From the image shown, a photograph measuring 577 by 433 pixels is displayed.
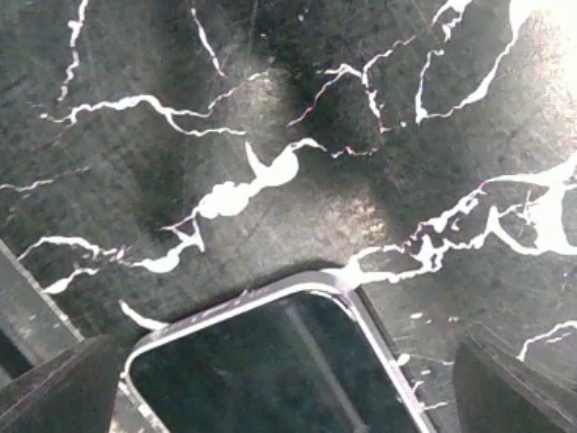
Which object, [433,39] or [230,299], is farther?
[230,299]

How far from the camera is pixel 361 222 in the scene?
165 mm

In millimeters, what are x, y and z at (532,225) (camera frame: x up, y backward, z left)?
(-2, -159, -57)

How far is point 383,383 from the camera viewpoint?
18.6cm

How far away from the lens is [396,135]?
0.502 feet

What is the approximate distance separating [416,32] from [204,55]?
4.6cm

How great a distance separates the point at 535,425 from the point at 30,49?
0.13m

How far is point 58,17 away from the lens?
0.15m

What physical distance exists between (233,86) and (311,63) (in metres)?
0.02

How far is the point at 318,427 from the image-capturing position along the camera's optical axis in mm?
196

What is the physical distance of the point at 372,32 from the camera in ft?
0.47

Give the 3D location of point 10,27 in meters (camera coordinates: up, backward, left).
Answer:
(0.042, -0.154, 0.062)

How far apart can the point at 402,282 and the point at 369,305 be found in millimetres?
11

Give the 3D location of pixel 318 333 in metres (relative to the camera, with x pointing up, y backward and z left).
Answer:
(-0.032, -0.180, -0.008)

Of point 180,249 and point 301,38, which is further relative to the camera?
point 180,249

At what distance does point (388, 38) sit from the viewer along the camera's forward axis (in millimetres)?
144

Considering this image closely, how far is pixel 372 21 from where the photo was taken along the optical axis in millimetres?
142

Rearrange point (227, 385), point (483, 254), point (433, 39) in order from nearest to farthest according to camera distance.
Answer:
point (433, 39), point (483, 254), point (227, 385)

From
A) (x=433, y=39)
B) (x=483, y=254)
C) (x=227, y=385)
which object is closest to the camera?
(x=433, y=39)

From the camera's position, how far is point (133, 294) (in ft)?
0.61

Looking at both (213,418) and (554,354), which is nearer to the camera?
(554,354)

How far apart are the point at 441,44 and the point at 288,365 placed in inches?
3.70

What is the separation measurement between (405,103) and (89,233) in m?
0.09
